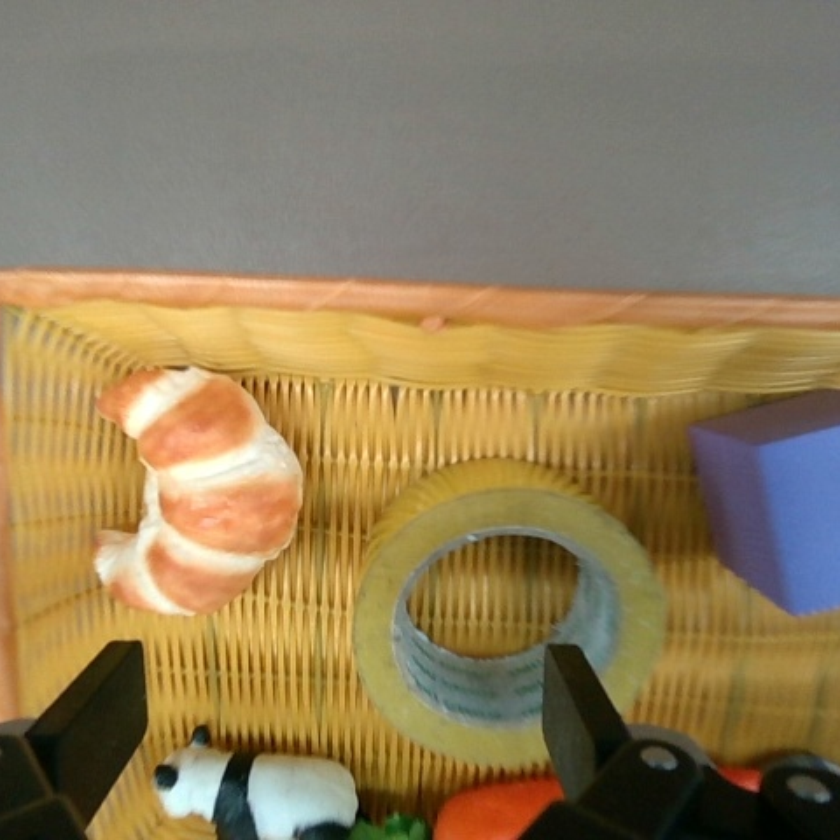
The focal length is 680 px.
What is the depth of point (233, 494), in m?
0.244
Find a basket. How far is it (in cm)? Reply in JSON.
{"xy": [391, 384], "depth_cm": 28.3}
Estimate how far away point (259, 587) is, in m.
0.297
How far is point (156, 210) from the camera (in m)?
0.282
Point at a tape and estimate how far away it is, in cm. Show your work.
Location: (464, 707)
Endpoints: (408, 735), (589, 501)
Apparent span = sqrt((589 - 408)**2 + (735 - 501)**2) = 296 px
Actual span ~ 11.2 cm
Depth = focal length * actual span / apparent span = 680 * 11.2 / 296 = 25.7 cm
